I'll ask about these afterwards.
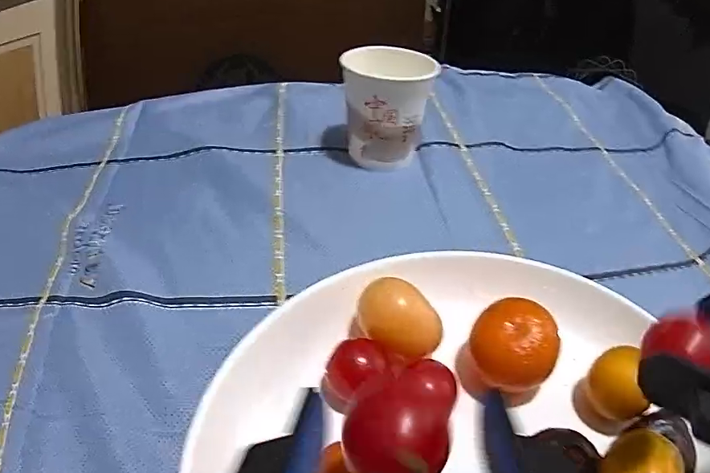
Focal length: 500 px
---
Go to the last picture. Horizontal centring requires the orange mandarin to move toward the left.
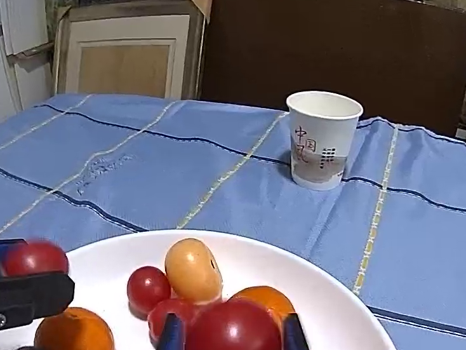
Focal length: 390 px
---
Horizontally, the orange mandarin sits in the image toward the left.
